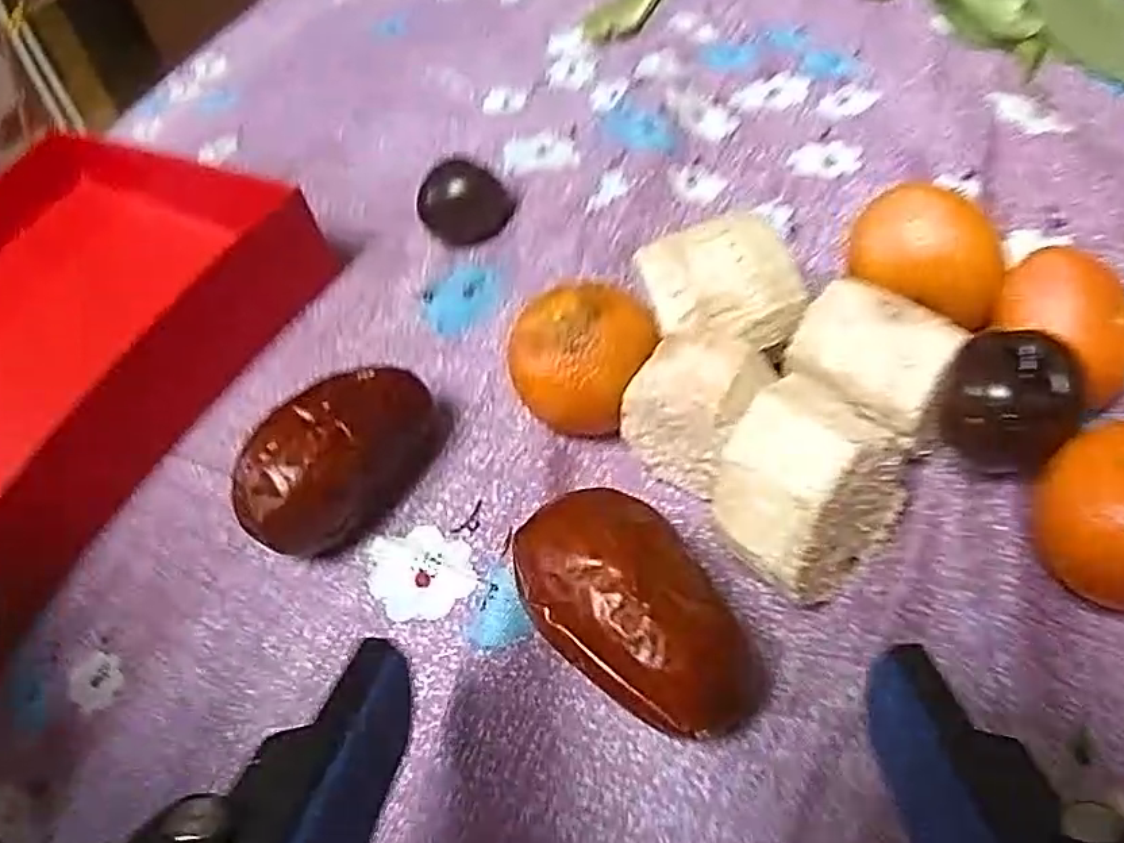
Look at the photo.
Q: Find the real distance, not the image one, between the dark round fruit at (1013, 396) and the dark brown fruit at (608, 578).
A. 75 mm
B. 38 mm
A: A.
Q: How much jaw opening does the dark brown fruit at (608, 578) require?
A. 26 mm
B. 43 mm
A: A.
Q: I need the length of the dark brown fruit at (608, 578).
A. 49 mm
B. 30 mm
C. 79 mm
A: A.
